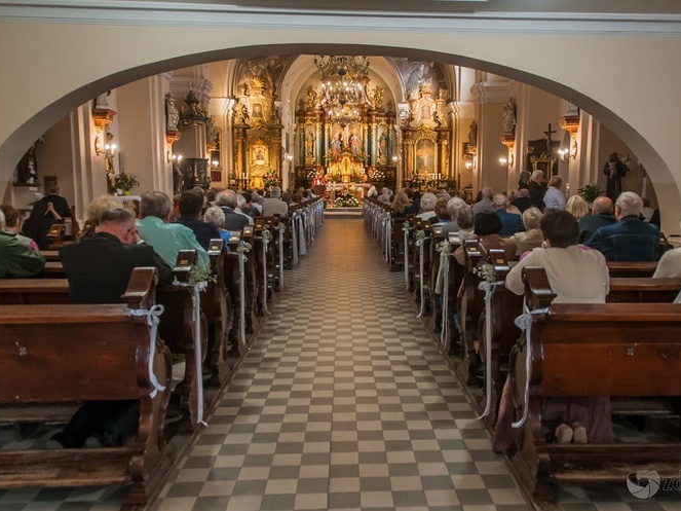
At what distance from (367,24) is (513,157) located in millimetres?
9933

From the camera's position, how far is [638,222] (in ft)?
17.5

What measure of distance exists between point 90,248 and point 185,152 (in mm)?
16190

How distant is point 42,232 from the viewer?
346 inches

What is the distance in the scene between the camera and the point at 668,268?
4245 millimetres

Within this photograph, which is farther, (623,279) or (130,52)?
(130,52)

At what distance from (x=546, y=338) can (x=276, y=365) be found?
305cm

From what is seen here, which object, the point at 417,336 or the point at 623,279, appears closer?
the point at 623,279

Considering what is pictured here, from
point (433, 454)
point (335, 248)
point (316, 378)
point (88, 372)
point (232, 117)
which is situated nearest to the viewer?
point (88, 372)

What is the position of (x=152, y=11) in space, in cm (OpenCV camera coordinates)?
(-205, -265, 686)

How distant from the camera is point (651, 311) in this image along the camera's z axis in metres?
3.09

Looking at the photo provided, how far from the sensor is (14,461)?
10.5 feet

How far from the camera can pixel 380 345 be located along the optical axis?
20.5 ft

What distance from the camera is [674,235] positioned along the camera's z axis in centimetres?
743

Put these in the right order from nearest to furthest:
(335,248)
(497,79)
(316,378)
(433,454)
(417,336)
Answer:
1. (433,454)
2. (316,378)
3. (417,336)
4. (335,248)
5. (497,79)

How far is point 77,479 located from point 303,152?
28.6m

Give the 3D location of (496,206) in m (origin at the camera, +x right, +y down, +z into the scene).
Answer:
(1.92, -0.61, 7.63)

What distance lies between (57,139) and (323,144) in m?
20.8

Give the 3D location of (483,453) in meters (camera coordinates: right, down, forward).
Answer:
(0.87, 1.21, 3.79)

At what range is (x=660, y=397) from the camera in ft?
11.8

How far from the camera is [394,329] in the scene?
6.91 meters

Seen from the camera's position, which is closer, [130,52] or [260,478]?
[260,478]

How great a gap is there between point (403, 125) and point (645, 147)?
68.4 feet
